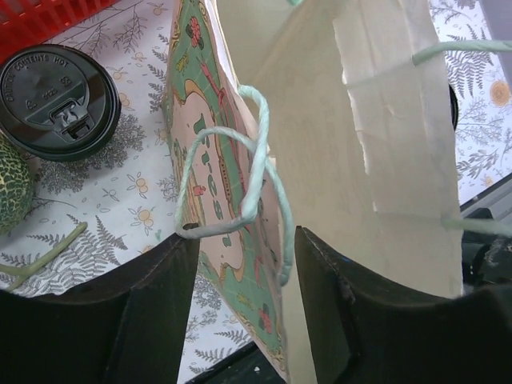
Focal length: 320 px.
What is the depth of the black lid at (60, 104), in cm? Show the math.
True size ≈ 8.8 cm
Endpoints: (60, 46), (60, 161)
Apparent size = 161 - 46 = 115 px
Depth = focal length · true size / apparent size = 320 · 8.8 / 115 = 24.5 cm
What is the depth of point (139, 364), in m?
0.07
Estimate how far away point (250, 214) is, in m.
0.10
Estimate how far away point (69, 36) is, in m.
0.33
